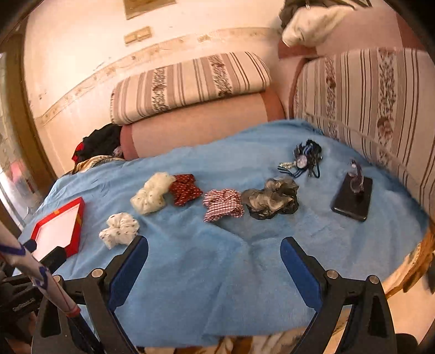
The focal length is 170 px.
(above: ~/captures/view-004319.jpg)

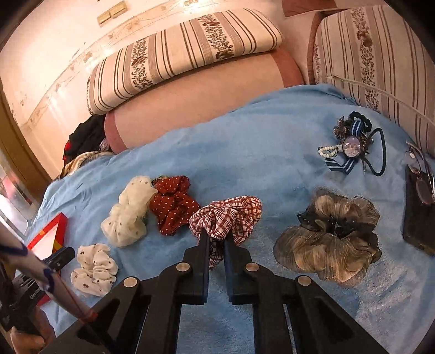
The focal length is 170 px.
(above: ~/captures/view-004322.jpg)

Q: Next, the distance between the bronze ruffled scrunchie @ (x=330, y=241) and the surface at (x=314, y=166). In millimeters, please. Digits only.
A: 167
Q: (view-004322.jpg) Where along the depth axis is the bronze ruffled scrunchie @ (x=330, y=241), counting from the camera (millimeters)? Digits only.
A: 91
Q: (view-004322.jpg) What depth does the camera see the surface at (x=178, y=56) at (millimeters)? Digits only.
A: 424
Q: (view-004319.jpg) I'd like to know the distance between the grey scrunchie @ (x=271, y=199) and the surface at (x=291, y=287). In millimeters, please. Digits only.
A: 128
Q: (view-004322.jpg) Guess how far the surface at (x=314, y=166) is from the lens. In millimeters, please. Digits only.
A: 229
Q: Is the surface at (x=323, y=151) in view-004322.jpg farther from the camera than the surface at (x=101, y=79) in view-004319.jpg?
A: no
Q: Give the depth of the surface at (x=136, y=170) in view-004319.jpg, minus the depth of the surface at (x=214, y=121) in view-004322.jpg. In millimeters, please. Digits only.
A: 95
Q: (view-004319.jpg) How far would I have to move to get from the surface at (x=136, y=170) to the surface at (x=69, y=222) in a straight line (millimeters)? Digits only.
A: 313
